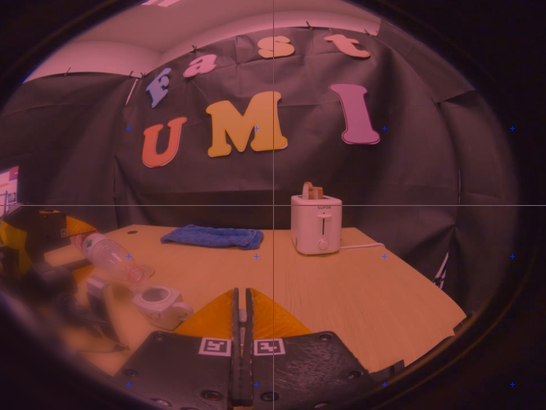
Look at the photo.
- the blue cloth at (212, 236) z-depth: 58.7 cm.
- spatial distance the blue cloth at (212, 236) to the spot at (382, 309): 55.0 cm.
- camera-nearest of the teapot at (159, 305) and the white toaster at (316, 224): The teapot.
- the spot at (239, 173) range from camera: 72.7 cm.
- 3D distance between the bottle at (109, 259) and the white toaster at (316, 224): 44.4 cm.
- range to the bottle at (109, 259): 15.8 cm.
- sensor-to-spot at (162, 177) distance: 80.6 cm.
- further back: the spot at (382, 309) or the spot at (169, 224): The spot at (169, 224).
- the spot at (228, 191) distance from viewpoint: 73.2 cm.
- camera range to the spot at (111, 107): 76.5 cm.
